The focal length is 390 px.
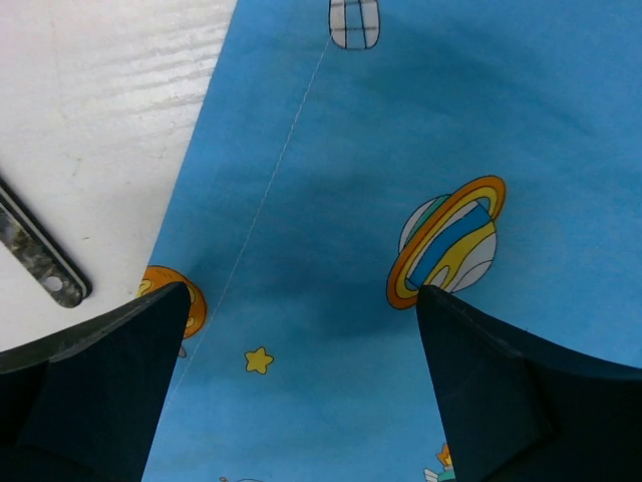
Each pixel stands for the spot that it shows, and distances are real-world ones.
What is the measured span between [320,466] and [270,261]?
0.109 m

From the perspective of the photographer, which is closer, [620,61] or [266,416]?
[620,61]

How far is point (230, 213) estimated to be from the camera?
0.138m

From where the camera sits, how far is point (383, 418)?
0.174 m

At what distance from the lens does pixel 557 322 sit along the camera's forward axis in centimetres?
15.5

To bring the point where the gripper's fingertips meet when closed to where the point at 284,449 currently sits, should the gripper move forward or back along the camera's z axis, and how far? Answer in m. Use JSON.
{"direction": "forward", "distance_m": 0.032}

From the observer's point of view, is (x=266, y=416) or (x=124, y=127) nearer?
(x=124, y=127)

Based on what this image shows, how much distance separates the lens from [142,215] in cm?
13.9

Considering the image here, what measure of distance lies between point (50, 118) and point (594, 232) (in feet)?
0.628

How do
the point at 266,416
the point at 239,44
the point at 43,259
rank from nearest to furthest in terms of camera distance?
1. the point at 239,44
2. the point at 43,259
3. the point at 266,416

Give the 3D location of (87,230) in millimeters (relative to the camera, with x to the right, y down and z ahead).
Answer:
(-83, -6, 141)

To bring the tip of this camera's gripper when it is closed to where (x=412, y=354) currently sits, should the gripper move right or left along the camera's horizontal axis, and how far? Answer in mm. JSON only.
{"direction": "right", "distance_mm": 45}

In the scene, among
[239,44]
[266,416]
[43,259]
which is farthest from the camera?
[266,416]

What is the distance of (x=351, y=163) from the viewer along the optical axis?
131 millimetres

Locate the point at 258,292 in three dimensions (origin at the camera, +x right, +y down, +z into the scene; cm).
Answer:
(-2.2, 1.7, 15.0)

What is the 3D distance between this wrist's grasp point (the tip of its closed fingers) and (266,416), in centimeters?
6.5

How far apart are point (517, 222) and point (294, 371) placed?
0.104 m

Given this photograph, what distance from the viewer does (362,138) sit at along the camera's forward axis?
0.420 ft

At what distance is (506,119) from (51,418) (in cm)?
14.3

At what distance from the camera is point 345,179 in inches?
5.25

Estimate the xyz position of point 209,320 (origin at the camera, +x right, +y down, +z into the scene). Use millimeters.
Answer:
(-43, 29, 155)

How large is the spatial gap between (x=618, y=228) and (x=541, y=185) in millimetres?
35

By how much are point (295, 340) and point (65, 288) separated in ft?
0.294

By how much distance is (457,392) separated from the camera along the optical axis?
0.107 m

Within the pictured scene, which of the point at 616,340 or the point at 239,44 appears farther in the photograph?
the point at 616,340

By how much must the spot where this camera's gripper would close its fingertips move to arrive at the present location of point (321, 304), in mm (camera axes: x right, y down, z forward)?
(7, 5, 3)

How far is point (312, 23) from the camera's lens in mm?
116
